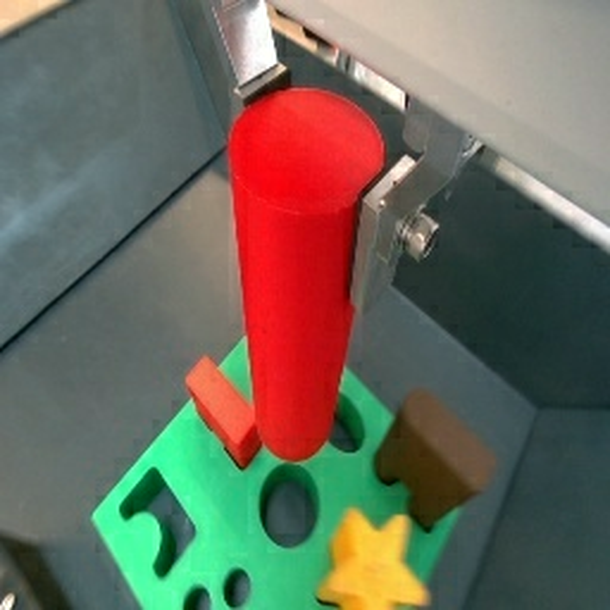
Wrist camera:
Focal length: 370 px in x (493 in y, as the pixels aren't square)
(1) Are the camera and pixel [265, 263] separated by more than 7cm?
Solution: yes
(2) Find the distance between pixel [79, 20] and pixel [218, 413].
Solution: roughly 42.3cm
(3) What's the depth to pixel [515, 251]?
Solution: roughly 35.9cm
(4) Of the two, pixel [170, 251] and pixel [251, 153], which is closest to the camera?
Solution: pixel [251, 153]
(5) Which object lies further away from the lens, pixel [218, 413] or pixel [330, 177]?
Solution: pixel [218, 413]
